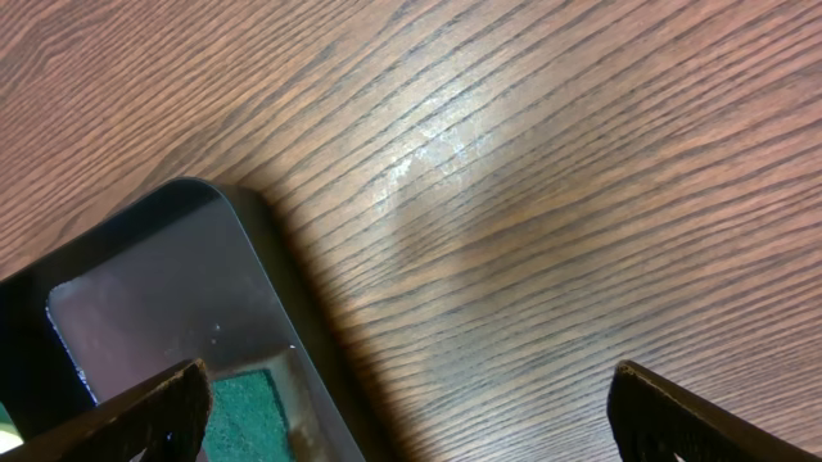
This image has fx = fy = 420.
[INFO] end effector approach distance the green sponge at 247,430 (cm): 8.6
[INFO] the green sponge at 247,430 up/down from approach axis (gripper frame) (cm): down by 12.1
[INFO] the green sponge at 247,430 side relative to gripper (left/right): left
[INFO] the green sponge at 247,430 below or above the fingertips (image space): below
